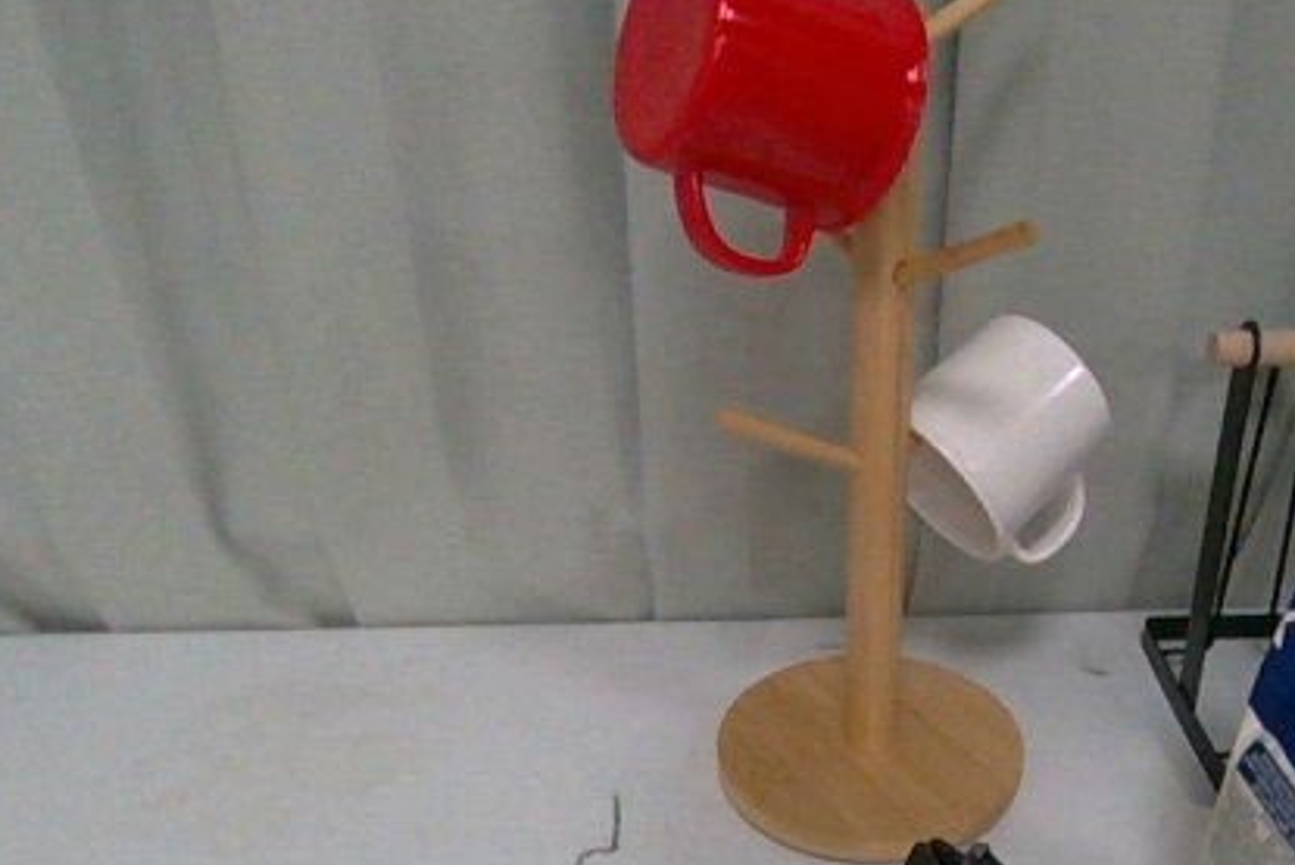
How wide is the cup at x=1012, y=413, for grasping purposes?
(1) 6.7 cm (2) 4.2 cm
1
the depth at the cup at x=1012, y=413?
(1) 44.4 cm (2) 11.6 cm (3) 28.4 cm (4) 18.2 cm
1
